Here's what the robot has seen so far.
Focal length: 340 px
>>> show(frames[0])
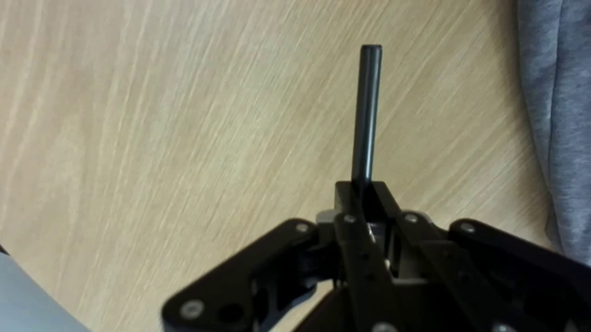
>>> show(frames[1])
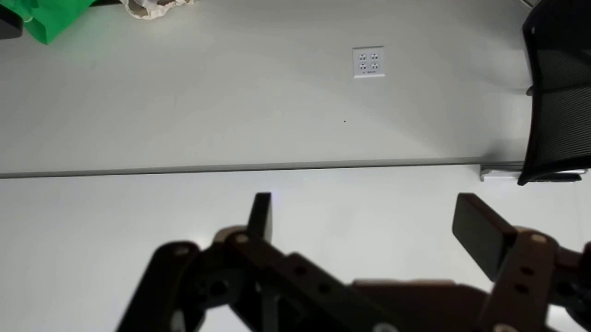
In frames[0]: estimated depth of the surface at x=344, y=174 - 235 millimeters
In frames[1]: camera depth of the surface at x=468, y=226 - 147 millimeters
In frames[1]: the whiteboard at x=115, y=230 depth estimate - 1344 millimeters
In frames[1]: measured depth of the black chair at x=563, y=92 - 1096 millimeters
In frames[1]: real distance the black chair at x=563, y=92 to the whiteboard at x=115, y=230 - 1672 millimeters
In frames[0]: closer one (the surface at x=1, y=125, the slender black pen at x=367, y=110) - The slender black pen at x=367, y=110
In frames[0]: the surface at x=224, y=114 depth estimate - 223 millimeters
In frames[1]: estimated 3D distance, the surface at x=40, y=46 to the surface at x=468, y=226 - 1885 millimeters
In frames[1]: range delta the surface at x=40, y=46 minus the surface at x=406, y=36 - 207 millimeters
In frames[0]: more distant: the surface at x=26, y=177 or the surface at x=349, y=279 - The surface at x=26, y=177
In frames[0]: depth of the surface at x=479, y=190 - 234 millimeters
